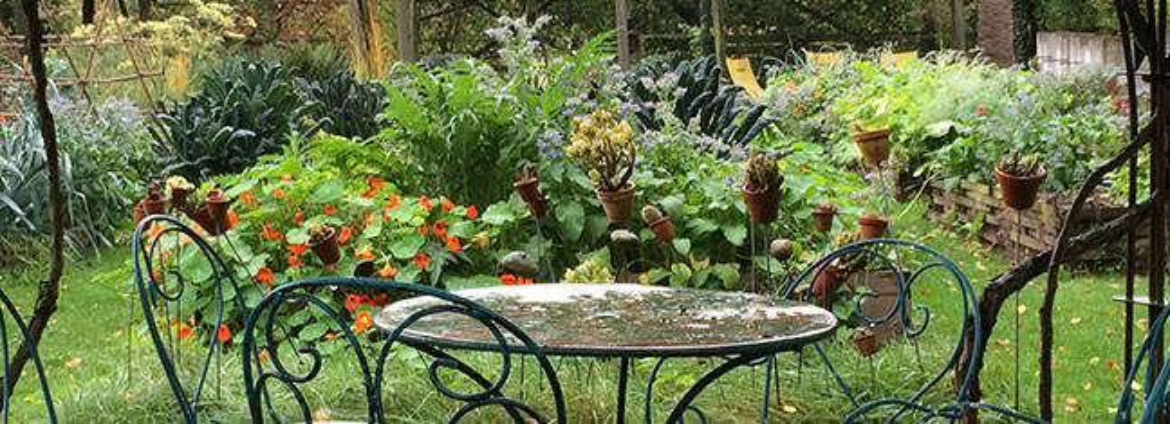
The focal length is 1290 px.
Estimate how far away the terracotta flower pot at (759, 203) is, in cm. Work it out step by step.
Edges: (741, 194), (782, 194)
Actual size: about 10.2 cm
Apparent size = 782 - 741 = 41 px
Depth = focal length * actual size / apparent size = 1290 * 10.2 / 41 = 320.9 cm
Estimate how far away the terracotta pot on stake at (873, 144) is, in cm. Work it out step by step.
Edges: (851, 138), (889, 138)
Actual size: about 10.6 cm
Apparent size = 889 - 851 = 38 px
Depth = focal length * actual size / apparent size = 1290 * 10.6 / 38 = 359.8 cm
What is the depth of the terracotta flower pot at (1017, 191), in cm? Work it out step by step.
Edges: (994, 173), (1046, 173)
Actual size: about 13.0 cm
Apparent size = 1046 - 994 = 52 px
Depth = focal length * actual size / apparent size = 1290 * 13.0 / 52 = 322.5 cm
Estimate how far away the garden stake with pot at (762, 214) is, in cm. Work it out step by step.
Edges: (763, 151), (751, 291)
Actual size: about 35.2 cm
Apparent size = sqrt((763 - 751)^2 + (291 - 151)^2) = 141 px
Depth = focal length * actual size / apparent size = 1290 * 35.2 / 141 = 322.0 cm
